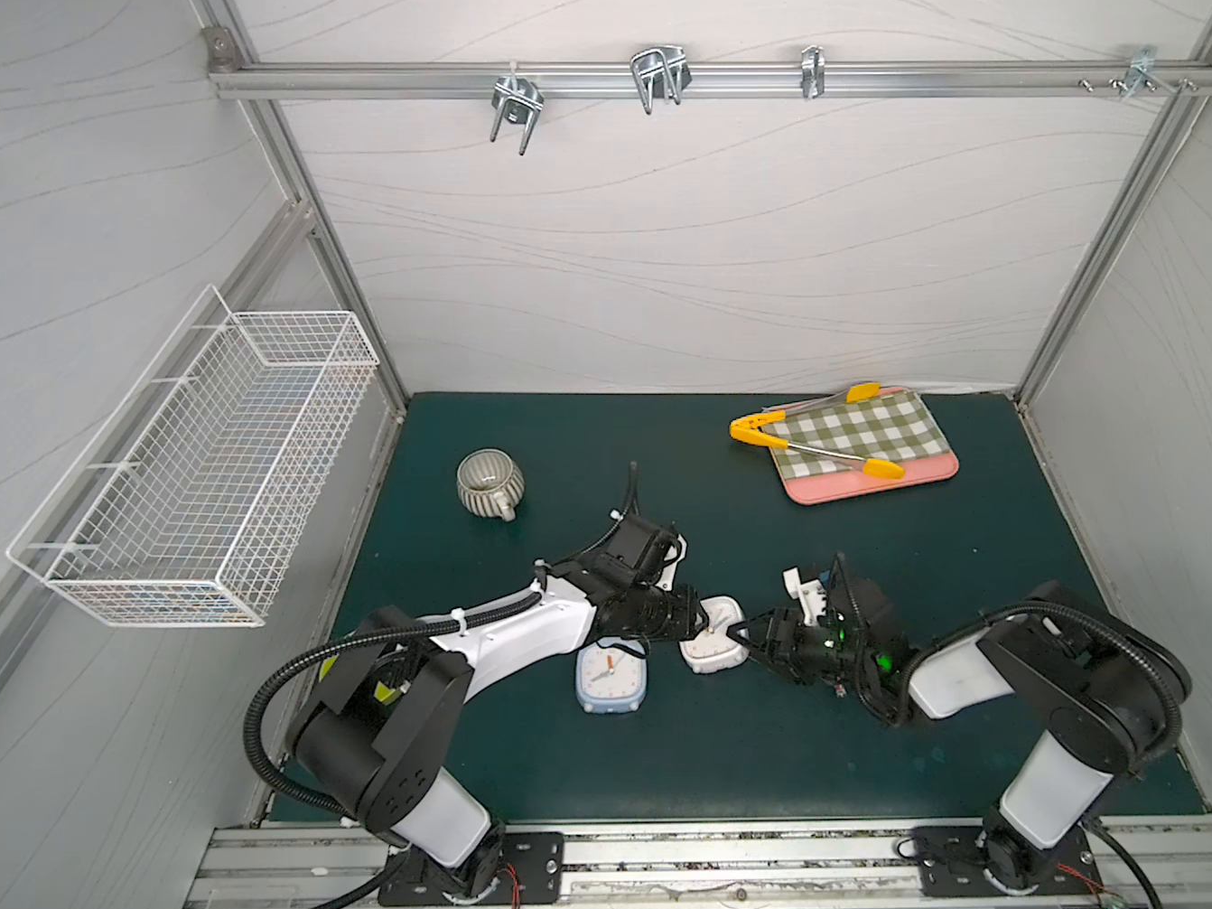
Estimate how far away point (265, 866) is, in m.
0.76
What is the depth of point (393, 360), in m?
1.19
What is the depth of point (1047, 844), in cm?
62.7
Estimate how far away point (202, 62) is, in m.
0.78
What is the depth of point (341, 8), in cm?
78.5
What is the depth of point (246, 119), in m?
0.84
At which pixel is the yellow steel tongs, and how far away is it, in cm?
(745, 428), 115.1 cm
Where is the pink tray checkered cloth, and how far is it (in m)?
(835, 448), 1.154 m
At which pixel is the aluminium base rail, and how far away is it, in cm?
(1167, 862), 77.2 cm
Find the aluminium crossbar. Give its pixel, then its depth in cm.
(673, 75), 75.7 cm
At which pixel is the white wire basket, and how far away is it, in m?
(196, 494), 0.696 m
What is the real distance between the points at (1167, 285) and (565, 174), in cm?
86.0
